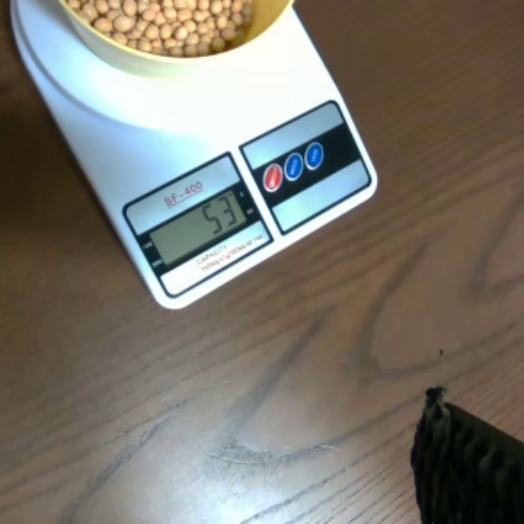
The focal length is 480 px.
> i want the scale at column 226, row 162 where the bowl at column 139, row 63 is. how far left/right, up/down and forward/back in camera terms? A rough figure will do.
40 millimetres left / 31 millimetres up / 55 millimetres back
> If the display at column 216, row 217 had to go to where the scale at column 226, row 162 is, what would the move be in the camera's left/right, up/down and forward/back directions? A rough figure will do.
6 millimetres right / 30 millimetres up / 1 millimetre forward
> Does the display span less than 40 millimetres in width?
yes
